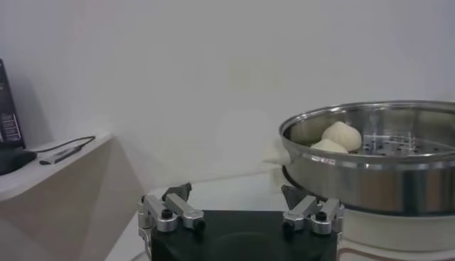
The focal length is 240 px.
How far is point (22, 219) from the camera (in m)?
0.767
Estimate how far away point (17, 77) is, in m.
0.668
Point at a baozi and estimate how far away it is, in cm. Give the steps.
Location: (340, 132)
Edge pixels: (328, 128), (361, 144)
Apparent span = sqrt((361 - 328)^2 + (144 - 128)^2) = 37 px
Actual span: about 7.3 cm
Depth = focal length * actual span / apparent span = 240 * 7.3 / 37 = 47.4 cm
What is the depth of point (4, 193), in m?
0.396
